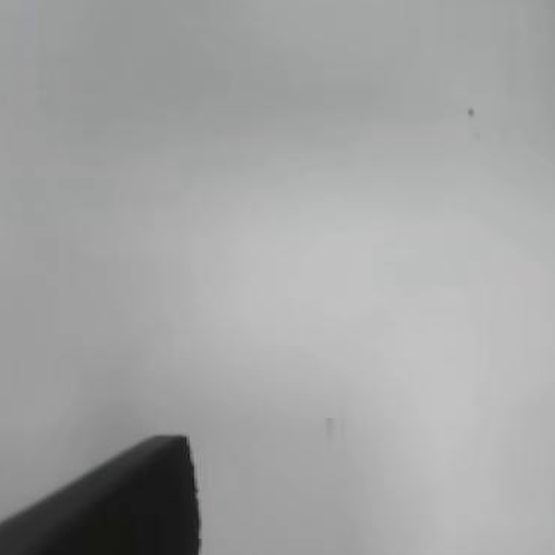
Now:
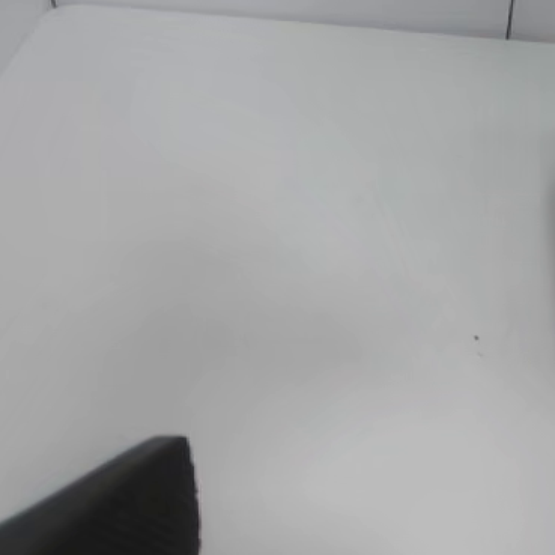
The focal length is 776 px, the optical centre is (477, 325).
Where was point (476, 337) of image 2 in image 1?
[471, 110]
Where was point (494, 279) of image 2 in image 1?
[492, 30]
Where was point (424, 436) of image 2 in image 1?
[415, 237]
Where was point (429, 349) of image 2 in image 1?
[416, 127]
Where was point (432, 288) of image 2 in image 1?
[417, 44]
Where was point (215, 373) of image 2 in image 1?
[165, 164]
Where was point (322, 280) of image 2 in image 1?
[281, 36]
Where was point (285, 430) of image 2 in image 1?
[253, 234]
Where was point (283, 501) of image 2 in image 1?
[259, 318]
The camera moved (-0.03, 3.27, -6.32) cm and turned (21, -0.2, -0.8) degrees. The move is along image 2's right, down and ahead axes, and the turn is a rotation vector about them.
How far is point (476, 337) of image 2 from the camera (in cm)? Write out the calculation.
Match in image 1: (471, 110)
Lens distortion: small
Corrected for the turn = (471, 110) rotated by (-21, 0.2, 0.8) degrees = (475, 400)
Shift in y = 400 − 337 = 63 px
Pixels from centre = 400 − 325 = 75 px
Depth = (focal length × move down − pixels from centre × move ahead) / shift = (776 × 3.27 − 75 × (-6.32)) / 63 = (2537.52 − (-474)) / 63 = 3011.52 / 63 = 47.8 cm
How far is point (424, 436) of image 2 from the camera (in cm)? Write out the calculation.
Match in image 1: (415, 237)
Lens distortion: small
Corrected for the turn = (415, 237) rotated by (-21, 0.2, 0.8) degrees = (415, 525)
Shift in y = 525 − 436 = 89 px
Pixels from centre = 525 − 325 = 200 px
Depth = (focal length × move down − pixels from centre × move ahead) / shift = (776 × 3.27 − 200 × (-6.32)) / 89 = (2537.52 − (-1264)) / 89 = 3801.52 / 89 = 42.7 cm
